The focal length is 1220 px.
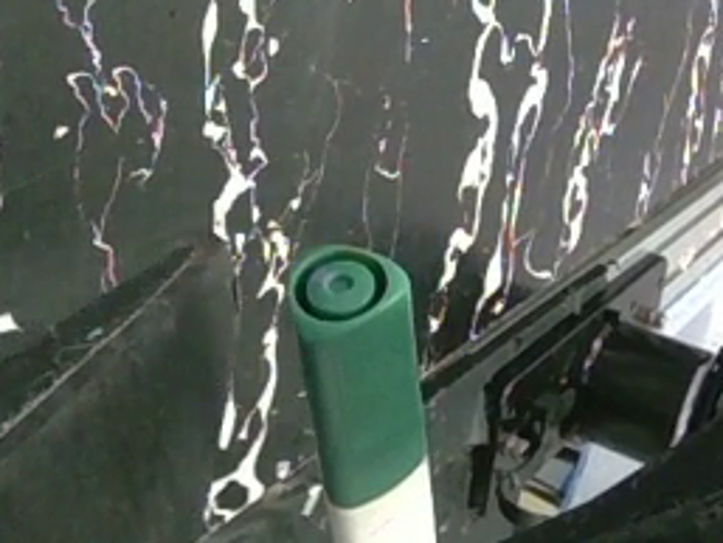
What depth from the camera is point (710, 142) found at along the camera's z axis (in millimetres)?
707

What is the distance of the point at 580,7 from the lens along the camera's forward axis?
0.48 m

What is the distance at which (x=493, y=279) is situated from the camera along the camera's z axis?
1.613ft

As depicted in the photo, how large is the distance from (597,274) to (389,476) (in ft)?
1.54

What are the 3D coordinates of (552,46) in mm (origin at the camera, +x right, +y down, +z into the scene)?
(76, -88, 468)

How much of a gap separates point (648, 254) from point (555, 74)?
19.9 cm

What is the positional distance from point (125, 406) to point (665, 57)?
52.1 cm

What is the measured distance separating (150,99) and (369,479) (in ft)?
0.56

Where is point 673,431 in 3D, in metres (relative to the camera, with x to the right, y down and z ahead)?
(0.145, 0.074, 0.561)

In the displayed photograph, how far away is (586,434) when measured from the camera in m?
0.60

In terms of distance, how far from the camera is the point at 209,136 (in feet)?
1.01

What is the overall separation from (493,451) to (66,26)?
330mm

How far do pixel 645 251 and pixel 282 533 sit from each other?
31.1 centimetres

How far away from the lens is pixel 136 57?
27.9 centimetres

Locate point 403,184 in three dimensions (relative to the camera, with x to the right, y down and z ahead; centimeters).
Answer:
(1.5, -2.9, 40.5)

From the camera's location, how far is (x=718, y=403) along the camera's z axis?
56.8 cm

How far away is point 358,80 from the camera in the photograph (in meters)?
0.36

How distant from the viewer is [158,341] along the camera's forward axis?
0.12m
